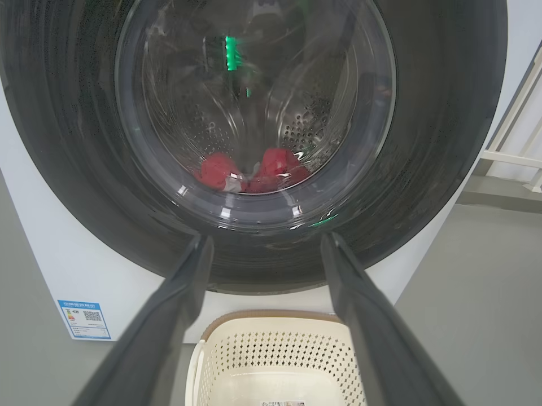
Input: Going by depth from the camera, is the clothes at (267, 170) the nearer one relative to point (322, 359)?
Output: Yep.
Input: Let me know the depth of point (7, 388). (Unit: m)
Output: Along the camera's viewing axis, point (7, 388) is 0.43 metres out.
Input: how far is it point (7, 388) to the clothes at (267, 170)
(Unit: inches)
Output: The straight-line distance between point (7, 388) and the clothes at (267, 170) is 23 inches.
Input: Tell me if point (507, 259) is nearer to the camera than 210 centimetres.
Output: Yep.
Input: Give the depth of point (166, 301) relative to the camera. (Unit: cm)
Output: Along the camera's viewing axis, point (166, 301) is 7 centimetres out.
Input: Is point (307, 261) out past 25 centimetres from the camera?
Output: Yep.
